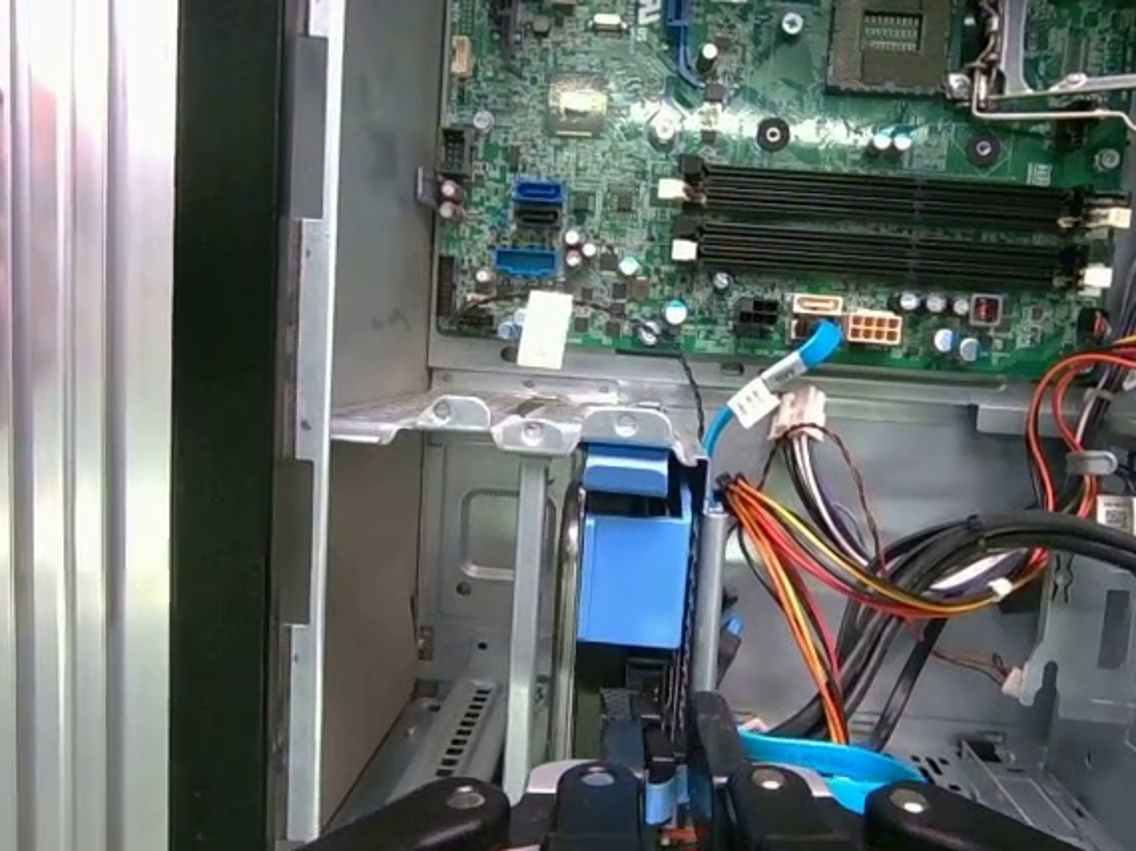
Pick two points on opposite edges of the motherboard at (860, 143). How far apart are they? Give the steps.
Actual size: about 24.7 cm
Endpoints: (442, 121), (1125, 157)
Apparent size = sqrt((1125 - 442)^2 + (157 - 121)^2) = 684 px
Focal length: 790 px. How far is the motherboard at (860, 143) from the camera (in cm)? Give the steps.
Depth = focal length * actual size / apparent size = 790 * 24.7 / 684 = 28.5 cm
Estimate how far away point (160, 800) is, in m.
0.34
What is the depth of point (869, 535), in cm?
30.6
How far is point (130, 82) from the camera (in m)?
0.31
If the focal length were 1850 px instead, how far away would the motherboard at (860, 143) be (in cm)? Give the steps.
Depth = focal length * actual size / apparent size = 1850 * 24.7 / 684 = 66.8 cm
